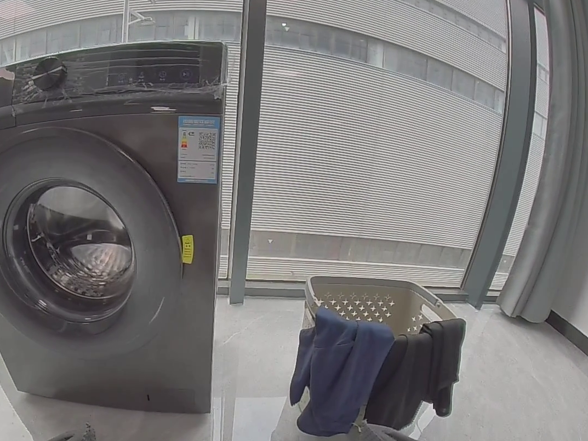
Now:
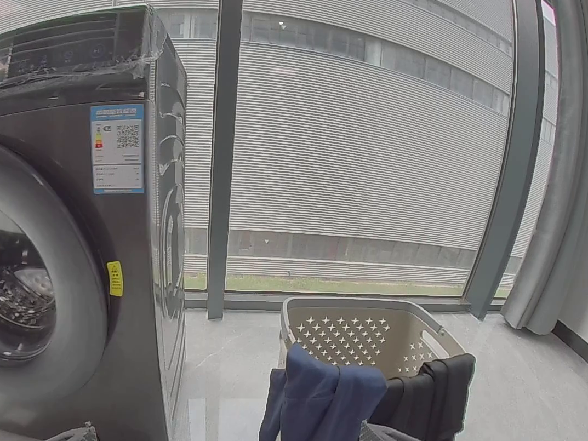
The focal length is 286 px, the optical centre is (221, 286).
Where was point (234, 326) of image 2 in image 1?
[255, 310]
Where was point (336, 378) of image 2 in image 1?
[355, 329]
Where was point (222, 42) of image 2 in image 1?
[247, 56]
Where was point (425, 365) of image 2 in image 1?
[424, 326]
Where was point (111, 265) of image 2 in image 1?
[186, 238]
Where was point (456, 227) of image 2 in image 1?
[455, 225]
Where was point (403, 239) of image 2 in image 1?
[404, 233]
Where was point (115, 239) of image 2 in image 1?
[190, 218]
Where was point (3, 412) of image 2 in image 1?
[57, 376]
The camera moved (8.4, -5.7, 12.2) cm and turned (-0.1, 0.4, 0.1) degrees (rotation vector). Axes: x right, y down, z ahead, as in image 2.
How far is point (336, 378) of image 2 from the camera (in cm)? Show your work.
In image 1: (355, 329)
Lens distortion: too large to triangulate
Estimated depth ≈ 40.5 cm
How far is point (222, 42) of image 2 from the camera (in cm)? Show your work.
In image 1: (247, 56)
Lens distortion: too large to triangulate
Estimated depth ≈ 72.5 cm
